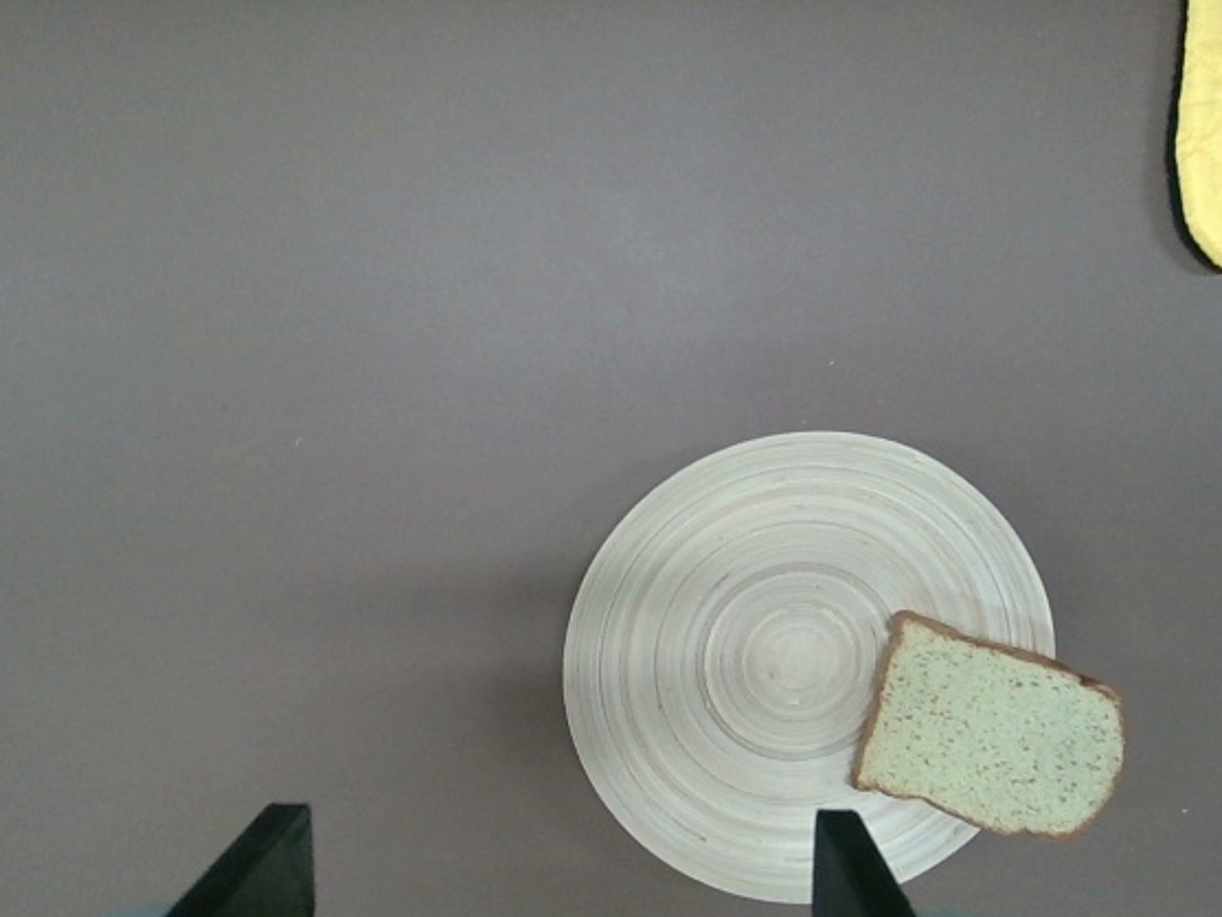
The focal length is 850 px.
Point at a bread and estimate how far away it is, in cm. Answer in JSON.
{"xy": [992, 733], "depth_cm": 50.0}
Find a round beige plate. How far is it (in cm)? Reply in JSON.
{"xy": [729, 619], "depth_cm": 53.5}
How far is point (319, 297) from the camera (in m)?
0.522
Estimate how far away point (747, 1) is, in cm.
49.9
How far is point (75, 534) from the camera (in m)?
0.541
